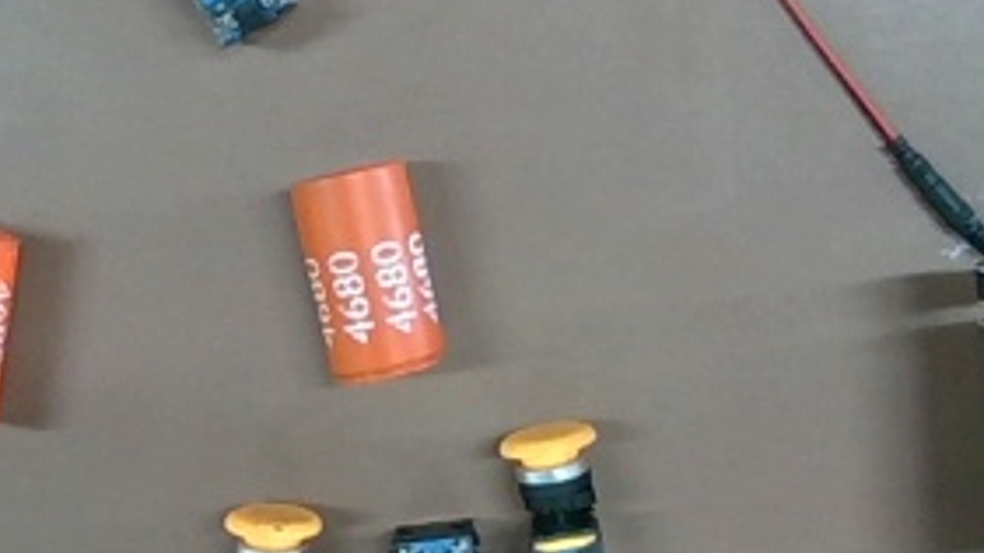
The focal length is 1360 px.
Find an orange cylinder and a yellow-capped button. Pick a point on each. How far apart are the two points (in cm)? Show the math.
Orange cylinder: pixel (351, 218), depth ≈ 50.7 cm
Yellow-capped button: pixel (274, 526), depth ≈ 53.7 cm
Offset in the image plane ≈ 12.3 cm
Depth offset = 53.7 - 50.7 = 3.0 cm
Straight-line distance = √(offset in the image plane² + depth offset²) = √(12.3² + 3.0²) = 12.7 cm
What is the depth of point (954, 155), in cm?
53.7
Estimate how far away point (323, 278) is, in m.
0.515
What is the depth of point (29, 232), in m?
0.553
